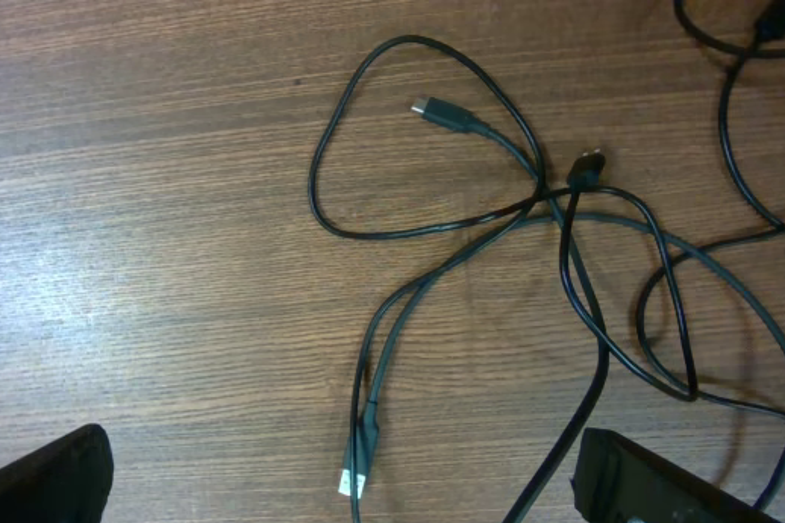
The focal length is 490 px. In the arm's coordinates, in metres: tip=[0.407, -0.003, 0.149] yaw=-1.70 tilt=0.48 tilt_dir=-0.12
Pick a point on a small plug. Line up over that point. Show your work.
Small plug: at (367, 429)
Where the gripper would land: (355, 355)
Offset right in the image ≈ 0.007 m
Offset up in the image ≈ -0.036 m
Image right, in the arm's axes = (cos(yaw), sin(yaw)) = (cos(-1.70), sin(-1.70)) = (-0.129, -0.992)
Image up, in the arm's axes = (-sin(yaw), cos(yaw)) = (0.992, -0.129)
Move = offset right · image right + offset up · image up = 0.007 · (-0.129, -0.992) + (-0.036) · (0.992, -0.129) = (-0.037, -0.002) m
New position = tip + move = (0.407, -0.003) + (-0.037, -0.002) = (0.370, -0.005) m
Length of the move = √((-0.037)² + (-0.002)²) = 0.037 m
Lined up to begin with (within 0.02 m)? 0.037 ≥ 0.02, so no
